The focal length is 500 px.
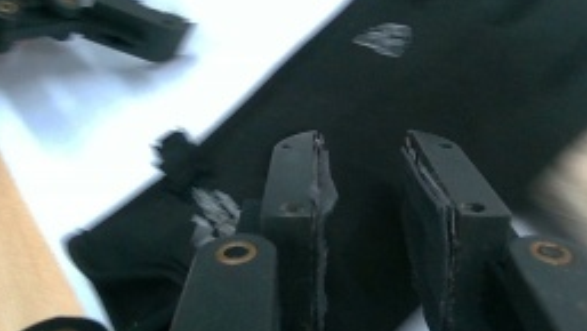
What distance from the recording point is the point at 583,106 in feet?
0.46

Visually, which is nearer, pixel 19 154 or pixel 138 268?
pixel 138 268

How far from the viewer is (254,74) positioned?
209mm

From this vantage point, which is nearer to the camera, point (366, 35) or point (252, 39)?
point (366, 35)

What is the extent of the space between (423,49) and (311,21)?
2.36 inches

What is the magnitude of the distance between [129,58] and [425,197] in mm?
181

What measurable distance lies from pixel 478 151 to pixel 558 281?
0.09 m

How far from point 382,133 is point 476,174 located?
7.8cm

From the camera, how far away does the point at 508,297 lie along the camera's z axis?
6.9cm

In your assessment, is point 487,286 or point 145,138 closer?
point 487,286

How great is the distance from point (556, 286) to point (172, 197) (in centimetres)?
14.4

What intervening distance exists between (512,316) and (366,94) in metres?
0.12

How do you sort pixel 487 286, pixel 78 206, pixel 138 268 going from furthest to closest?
pixel 78 206 > pixel 138 268 > pixel 487 286

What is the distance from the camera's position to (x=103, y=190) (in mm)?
197

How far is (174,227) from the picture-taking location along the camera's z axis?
17.6cm

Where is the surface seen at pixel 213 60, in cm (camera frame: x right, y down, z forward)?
(-3.5, -4.6, 21.7)

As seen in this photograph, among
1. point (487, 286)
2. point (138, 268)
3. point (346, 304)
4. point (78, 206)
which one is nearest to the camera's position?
point (487, 286)

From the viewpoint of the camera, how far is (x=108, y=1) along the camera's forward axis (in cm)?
18.9

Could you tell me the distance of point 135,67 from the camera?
0.742ft

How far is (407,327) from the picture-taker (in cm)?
12.5

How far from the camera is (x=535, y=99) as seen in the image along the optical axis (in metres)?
0.15

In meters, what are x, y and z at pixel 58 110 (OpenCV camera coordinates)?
(-0.103, -0.024, 0.223)

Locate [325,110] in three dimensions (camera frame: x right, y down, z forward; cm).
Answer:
(1.2, -2.0, 17.8)
